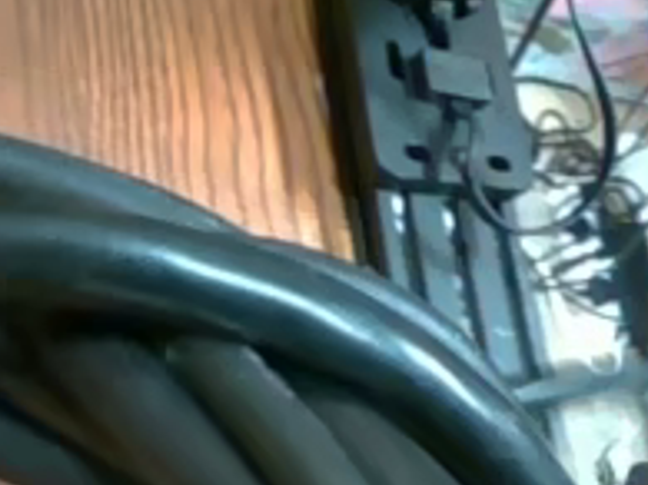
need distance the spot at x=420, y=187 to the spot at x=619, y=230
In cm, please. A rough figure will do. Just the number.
138
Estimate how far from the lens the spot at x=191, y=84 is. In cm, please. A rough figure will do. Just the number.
36
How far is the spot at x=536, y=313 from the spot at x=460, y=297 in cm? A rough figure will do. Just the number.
3
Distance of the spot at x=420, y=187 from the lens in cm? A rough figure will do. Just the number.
37
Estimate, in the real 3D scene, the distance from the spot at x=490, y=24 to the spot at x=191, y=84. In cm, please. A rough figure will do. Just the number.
11
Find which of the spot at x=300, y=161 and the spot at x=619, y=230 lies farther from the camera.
spot at x=619, y=230
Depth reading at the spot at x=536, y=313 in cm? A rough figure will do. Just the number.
37
